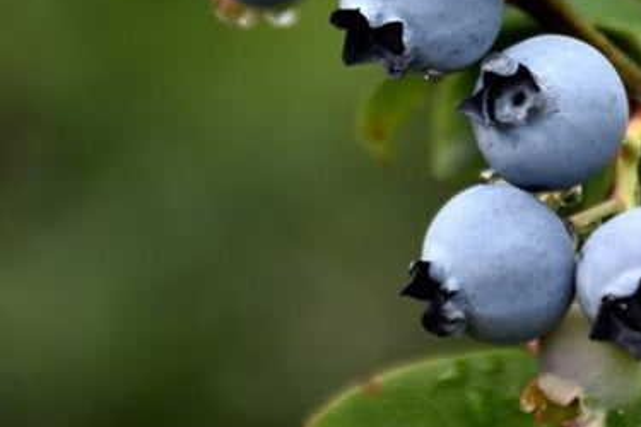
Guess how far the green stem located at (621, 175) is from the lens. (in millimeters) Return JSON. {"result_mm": 288}
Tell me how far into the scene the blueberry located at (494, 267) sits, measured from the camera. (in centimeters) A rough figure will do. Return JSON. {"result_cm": 27}
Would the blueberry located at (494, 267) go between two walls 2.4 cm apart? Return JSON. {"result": true}
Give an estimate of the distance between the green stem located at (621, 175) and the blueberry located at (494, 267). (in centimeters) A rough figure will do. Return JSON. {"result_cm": 2}
